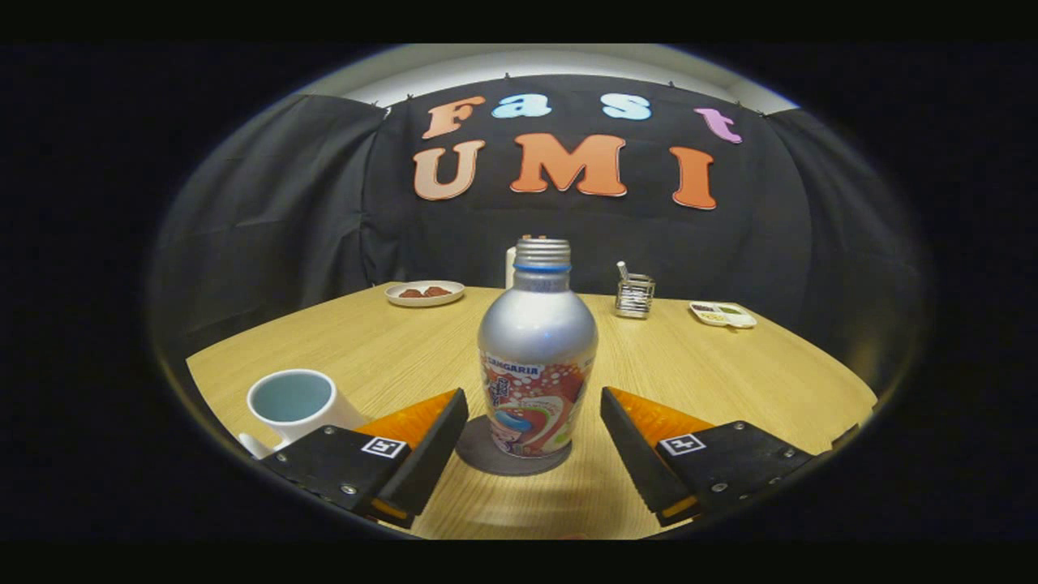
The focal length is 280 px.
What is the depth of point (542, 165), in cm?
72.2
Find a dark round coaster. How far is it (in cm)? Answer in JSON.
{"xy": [486, 458], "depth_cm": 14.7}
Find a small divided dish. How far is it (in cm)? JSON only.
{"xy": [722, 314], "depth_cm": 50.3}
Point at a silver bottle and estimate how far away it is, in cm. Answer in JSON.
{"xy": [537, 356], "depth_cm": 11.3}
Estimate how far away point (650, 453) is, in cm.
7.0
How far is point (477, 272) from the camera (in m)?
0.944
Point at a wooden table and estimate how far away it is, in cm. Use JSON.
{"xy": [389, 348], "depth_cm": 33.5}
